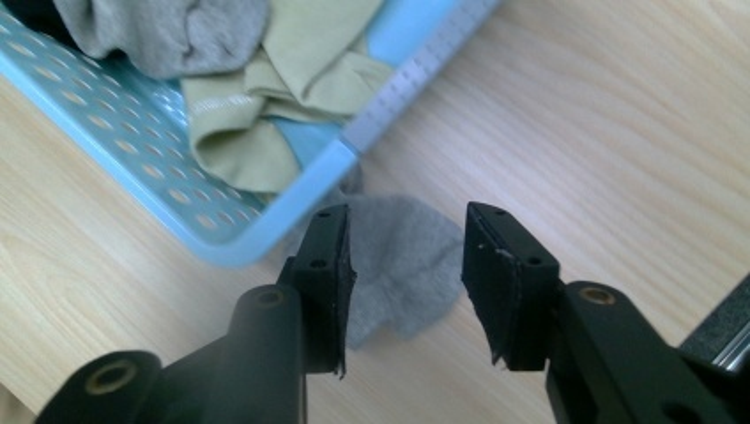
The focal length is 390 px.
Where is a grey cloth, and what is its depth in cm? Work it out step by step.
Position in the image: (181, 37)
Opposite edges: (75, 38), (259, 38)
Apparent size = 259 − 75 = 184 px
Physical size ≈ 8.7 cm
Distance from the camera = focal length × physical size ÷ apparent size = 390 × 8.7 ÷ 184 = 18.4 cm
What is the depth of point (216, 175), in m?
0.184
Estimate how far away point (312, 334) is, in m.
0.077
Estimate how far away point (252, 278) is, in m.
0.224
